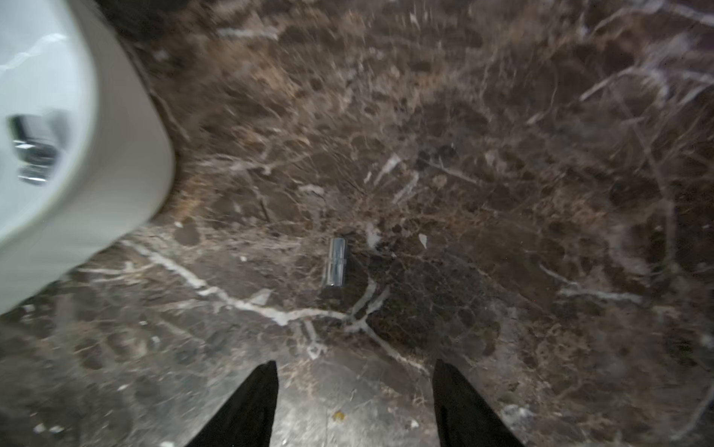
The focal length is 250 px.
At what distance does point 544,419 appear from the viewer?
0.466 ft

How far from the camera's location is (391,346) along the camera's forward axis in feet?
0.482

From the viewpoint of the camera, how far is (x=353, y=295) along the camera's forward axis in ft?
0.495

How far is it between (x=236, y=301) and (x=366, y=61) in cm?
16.6

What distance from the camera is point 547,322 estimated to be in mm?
150

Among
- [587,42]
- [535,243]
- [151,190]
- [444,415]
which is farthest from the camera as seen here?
[587,42]

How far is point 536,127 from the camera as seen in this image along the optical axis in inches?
6.60

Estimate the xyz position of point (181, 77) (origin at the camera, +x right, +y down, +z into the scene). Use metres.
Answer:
(-0.117, -0.090, 0.168)

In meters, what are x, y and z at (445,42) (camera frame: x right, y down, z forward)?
(0.060, -0.114, 0.176)

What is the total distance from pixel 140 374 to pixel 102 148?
0.120m

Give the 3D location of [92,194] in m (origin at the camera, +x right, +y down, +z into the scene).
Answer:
(-0.111, -0.011, 0.105)

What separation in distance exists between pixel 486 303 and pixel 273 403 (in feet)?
0.407

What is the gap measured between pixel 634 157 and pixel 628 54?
6.7 cm

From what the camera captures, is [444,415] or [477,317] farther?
[477,317]

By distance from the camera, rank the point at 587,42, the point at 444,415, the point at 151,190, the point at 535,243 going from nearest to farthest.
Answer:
the point at 444,415
the point at 151,190
the point at 535,243
the point at 587,42

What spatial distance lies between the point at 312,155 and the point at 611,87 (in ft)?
0.661

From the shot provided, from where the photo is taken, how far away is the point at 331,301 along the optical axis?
0.493ft

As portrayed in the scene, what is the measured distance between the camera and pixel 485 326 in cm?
14.9

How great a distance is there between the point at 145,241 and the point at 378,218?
145 millimetres

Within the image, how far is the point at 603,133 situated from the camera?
16.8cm

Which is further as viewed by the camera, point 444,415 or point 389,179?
point 389,179

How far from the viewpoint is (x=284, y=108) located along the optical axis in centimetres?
16.7

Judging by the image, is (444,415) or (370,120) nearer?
(444,415)
